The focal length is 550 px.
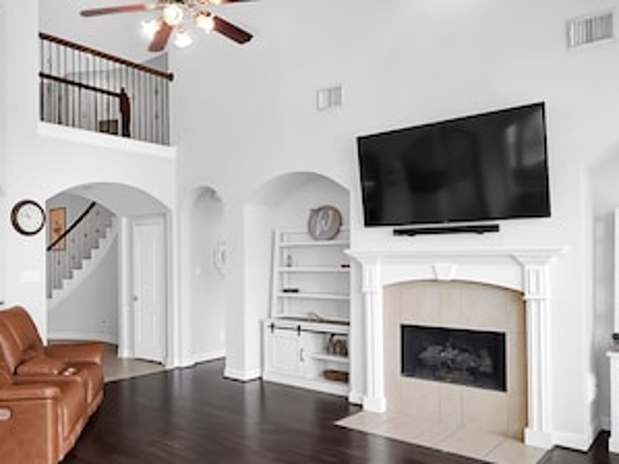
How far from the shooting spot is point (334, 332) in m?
6.14

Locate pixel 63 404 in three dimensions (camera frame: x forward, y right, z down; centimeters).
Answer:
(357, -174, 122)

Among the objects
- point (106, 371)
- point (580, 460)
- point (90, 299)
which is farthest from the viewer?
point (90, 299)

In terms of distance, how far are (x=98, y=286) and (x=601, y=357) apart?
6.75m

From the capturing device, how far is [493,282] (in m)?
5.01

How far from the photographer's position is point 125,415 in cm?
482

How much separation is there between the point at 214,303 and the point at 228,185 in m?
1.91

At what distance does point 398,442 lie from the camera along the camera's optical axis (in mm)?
4606

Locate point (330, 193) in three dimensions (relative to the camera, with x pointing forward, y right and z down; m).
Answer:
(6.49, 0.17, -0.43)

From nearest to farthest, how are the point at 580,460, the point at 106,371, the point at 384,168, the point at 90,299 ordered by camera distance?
1. the point at 580,460
2. the point at 384,168
3. the point at 106,371
4. the point at 90,299

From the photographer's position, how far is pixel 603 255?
503cm

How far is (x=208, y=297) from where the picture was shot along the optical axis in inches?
292

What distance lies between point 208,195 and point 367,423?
352cm

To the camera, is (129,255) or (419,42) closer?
(419,42)

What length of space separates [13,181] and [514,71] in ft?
15.0

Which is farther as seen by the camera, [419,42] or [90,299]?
[90,299]

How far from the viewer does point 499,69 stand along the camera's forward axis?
197 inches

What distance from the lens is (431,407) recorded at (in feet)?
17.5

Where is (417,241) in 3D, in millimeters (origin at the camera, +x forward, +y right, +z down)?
(5357, 922, 94)

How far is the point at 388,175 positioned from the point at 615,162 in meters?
1.72

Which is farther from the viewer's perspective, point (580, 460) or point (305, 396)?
point (305, 396)

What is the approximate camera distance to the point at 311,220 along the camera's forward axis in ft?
21.4

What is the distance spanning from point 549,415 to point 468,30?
323 centimetres
